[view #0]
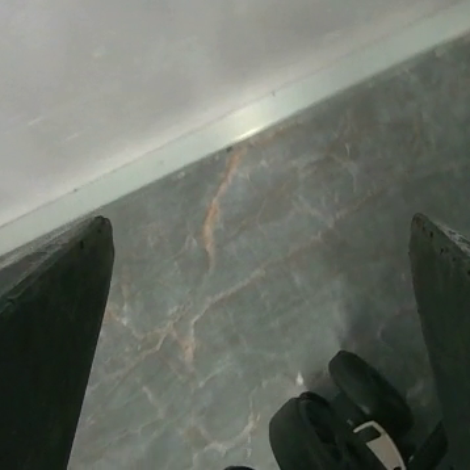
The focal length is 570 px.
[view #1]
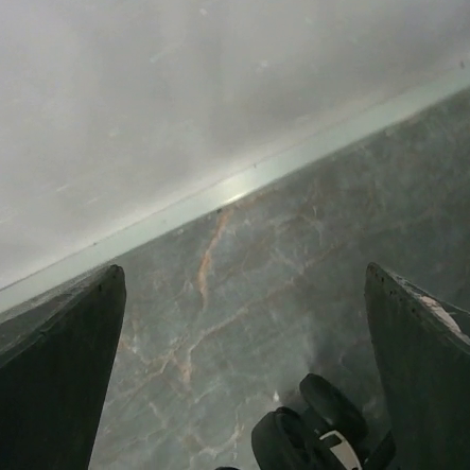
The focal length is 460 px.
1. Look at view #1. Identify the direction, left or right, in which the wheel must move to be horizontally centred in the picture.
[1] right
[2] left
[2] left
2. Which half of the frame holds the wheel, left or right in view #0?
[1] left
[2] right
[2] right
